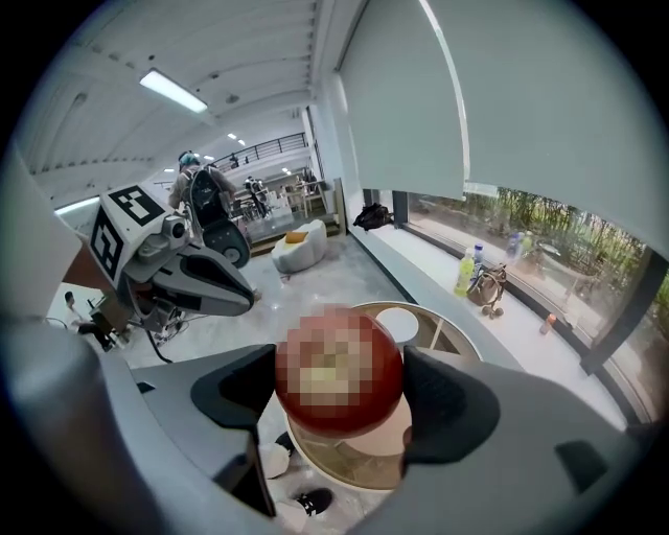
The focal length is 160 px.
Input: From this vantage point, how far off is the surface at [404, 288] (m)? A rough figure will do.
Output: 1.28 metres
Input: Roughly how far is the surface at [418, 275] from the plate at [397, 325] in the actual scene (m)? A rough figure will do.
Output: 0.57 metres
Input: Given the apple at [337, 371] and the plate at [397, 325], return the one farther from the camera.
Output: the plate
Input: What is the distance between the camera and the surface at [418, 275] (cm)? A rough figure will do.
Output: 97 centimetres
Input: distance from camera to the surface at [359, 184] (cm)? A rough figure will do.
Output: 219 centimetres
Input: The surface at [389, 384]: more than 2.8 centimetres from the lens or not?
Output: yes
